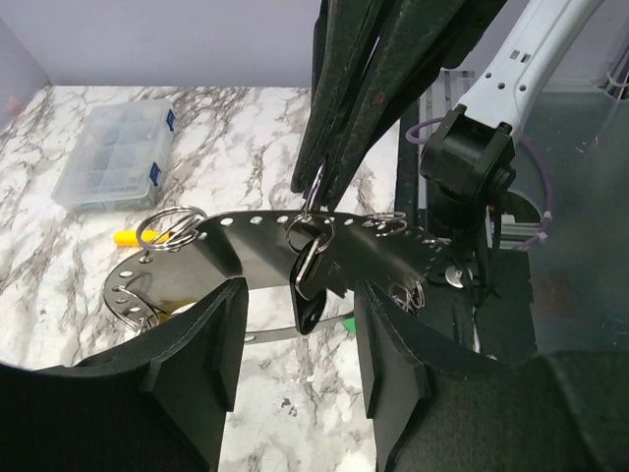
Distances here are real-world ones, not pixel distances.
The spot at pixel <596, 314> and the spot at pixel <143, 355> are 0.465m apart.
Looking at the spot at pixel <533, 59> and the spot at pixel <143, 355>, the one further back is the spot at pixel <533, 59>.
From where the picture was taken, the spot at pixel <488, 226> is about 0.472m away.
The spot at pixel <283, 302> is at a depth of 0.448m.
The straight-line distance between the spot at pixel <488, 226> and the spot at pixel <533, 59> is 0.195m.
